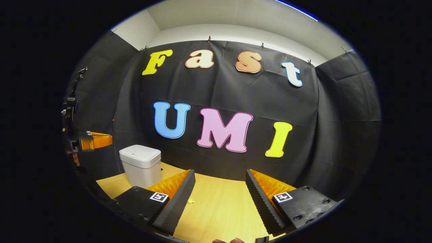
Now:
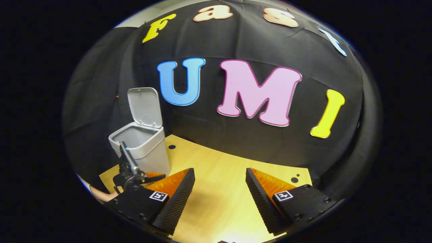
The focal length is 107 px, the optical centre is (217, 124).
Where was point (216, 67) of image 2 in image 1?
[197, 112]
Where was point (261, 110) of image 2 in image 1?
[226, 142]
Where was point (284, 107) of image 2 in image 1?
[241, 139]
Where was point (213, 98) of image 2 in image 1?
[194, 134]
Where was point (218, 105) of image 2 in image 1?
[197, 139]
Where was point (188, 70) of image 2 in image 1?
[178, 113]
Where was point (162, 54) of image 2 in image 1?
[159, 94]
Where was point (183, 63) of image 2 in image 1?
[175, 106]
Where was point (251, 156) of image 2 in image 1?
[223, 176]
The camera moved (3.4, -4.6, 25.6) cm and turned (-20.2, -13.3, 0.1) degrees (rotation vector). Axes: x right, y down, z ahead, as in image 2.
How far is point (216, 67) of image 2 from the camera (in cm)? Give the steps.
Same point in image 1: (197, 112)
Lens distortion: too large to triangulate
Depth by eye ≈ 45.4 cm
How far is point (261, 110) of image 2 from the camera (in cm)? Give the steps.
Same point in image 1: (226, 142)
Lens distortion: small
Corrected for the turn = (226, 142) rotated by (20.2, 13.3, -0.1) degrees = (252, 104)
Parallax in x = 252 − 261 = -9 px, too small to triangulate
Depth by eye ≈ 46.3 cm
